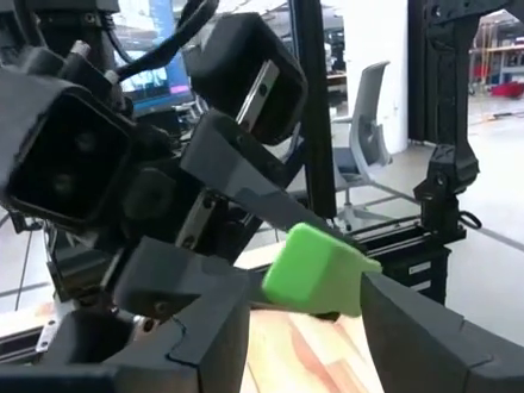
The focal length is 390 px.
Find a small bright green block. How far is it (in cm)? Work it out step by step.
Position in the image: (312, 280)
Endpoints: (304, 312), (339, 240)
Size in pixels = sqrt((339 - 304)^2 + (312 - 240)^2) = 80 px
True size: about 2.3 cm
Depth = focal length * true size / size in pixels = 390 * 2.3 / 80 = 11.2 cm
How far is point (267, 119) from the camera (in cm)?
19.8
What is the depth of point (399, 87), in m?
4.385
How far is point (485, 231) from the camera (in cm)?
251.2
